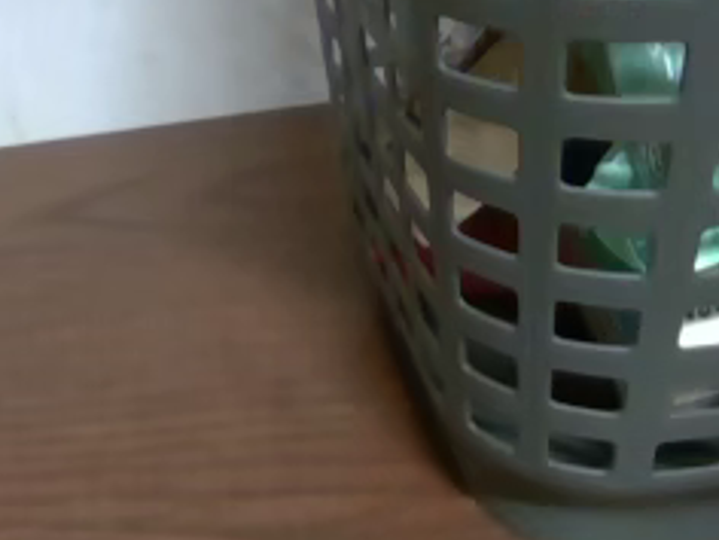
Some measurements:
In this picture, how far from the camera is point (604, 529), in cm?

That's 32.1 cm.

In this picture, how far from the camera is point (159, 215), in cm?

That's 51.2 cm.

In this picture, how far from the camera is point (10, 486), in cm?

That's 34.0 cm.

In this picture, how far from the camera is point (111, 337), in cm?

That's 41.8 cm.

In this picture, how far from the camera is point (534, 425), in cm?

That's 29.0 cm.

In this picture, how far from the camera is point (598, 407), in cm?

That's 29.4 cm.

